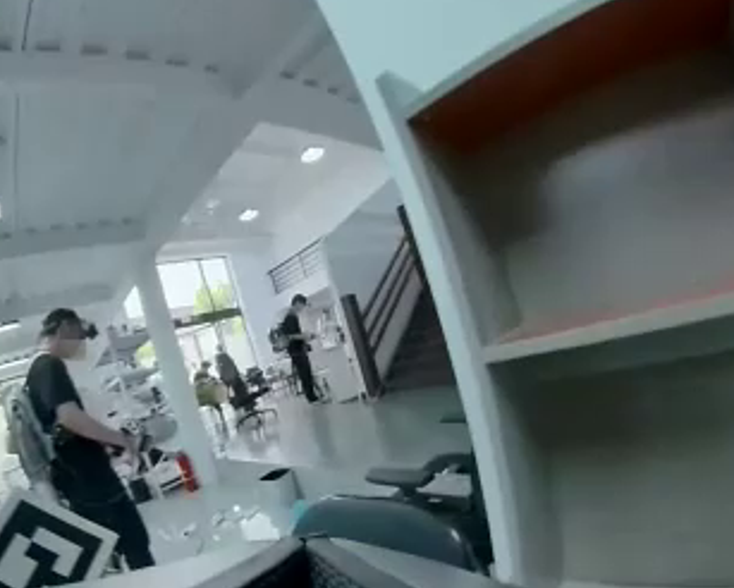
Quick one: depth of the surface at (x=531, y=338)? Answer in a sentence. The surface at (x=531, y=338) sits about 0.9 ft away.
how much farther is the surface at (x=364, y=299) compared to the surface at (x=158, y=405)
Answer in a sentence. It's 4.0 ft farther away.
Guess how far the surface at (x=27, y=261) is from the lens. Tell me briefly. About 8.0 ft from the camera.
